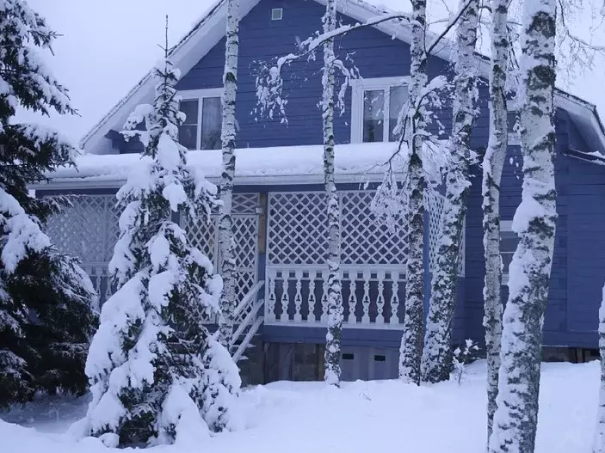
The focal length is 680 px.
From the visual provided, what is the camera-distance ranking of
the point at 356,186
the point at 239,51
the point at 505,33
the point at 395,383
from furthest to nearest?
1. the point at 239,51
2. the point at 356,186
3. the point at 395,383
4. the point at 505,33

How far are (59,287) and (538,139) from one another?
23.0 feet

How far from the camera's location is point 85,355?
368 inches

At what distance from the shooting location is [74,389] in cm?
958

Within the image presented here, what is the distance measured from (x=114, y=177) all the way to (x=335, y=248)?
5.35 meters

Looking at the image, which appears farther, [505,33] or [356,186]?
[356,186]

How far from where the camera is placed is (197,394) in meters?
7.62

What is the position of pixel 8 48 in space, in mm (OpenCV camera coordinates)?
(-3999, -2427, 9543)

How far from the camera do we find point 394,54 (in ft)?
45.4

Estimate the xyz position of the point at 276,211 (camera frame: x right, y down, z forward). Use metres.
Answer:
(-0.49, -0.30, 13.15)

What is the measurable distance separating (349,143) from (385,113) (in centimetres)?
95

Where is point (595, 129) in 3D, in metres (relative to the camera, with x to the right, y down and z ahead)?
(5.90, -1.96, 13.37)

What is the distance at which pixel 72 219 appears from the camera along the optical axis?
14.6 metres

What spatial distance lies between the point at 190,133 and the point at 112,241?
10.1 ft

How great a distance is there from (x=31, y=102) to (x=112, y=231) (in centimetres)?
495

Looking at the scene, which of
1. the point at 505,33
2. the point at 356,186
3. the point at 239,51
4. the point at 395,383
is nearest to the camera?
the point at 505,33

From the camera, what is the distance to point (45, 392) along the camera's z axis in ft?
32.2

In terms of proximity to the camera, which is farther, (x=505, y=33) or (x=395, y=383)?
(x=395, y=383)

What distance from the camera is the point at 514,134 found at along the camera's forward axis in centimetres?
1252

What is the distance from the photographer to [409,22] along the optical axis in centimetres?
1039

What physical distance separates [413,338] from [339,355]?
3.87 ft

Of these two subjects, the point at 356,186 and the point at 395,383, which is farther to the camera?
the point at 356,186

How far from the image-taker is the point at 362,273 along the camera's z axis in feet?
42.0
